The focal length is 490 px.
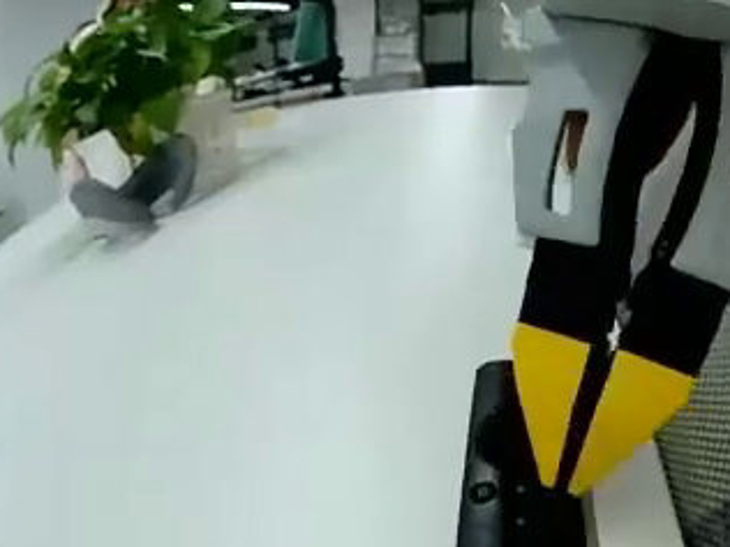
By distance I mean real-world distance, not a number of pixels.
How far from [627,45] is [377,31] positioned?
647.9cm

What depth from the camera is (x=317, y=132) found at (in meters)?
0.892

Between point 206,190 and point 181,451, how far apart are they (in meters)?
0.463

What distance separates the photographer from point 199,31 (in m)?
0.560

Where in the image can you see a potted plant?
(135, 65)

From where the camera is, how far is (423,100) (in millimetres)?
1166

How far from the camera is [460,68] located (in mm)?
5680

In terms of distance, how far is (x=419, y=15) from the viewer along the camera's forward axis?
5.546 metres

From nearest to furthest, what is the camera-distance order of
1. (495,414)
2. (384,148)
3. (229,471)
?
(495,414) → (229,471) → (384,148)

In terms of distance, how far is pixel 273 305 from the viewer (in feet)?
0.978

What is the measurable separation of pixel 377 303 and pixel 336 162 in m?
0.382

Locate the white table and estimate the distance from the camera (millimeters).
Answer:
(181, 377), 251 millimeters

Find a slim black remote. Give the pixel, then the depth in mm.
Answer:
(509,538), 107 mm

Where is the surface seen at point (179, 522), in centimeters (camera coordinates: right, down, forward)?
(-7.9, 8.8, 16.4)

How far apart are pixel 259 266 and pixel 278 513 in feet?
0.731

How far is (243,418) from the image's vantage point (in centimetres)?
21.0

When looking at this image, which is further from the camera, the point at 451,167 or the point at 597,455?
the point at 451,167

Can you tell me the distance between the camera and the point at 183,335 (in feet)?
0.951

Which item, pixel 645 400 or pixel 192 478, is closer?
pixel 645 400

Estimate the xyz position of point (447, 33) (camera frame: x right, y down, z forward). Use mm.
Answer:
(771, -3018, 5563)
